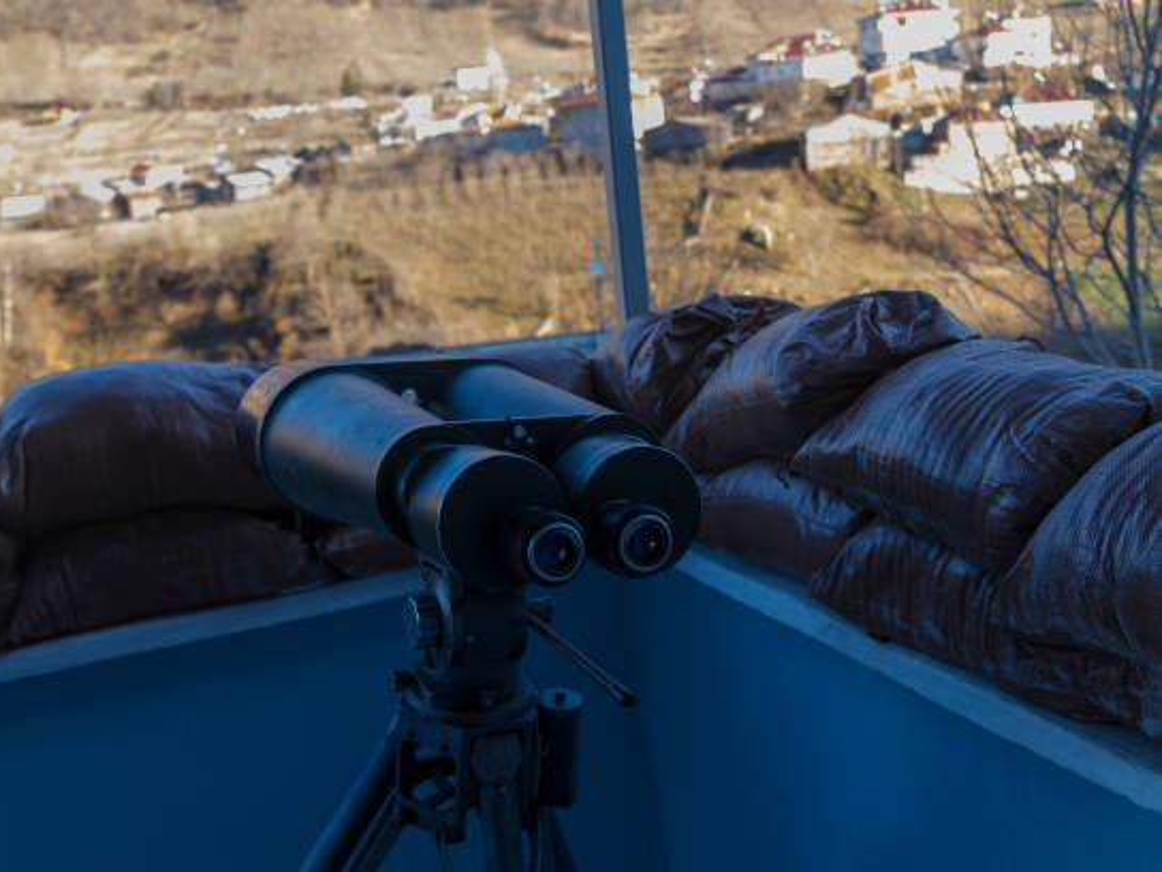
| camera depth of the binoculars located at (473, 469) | 46.7 inches |
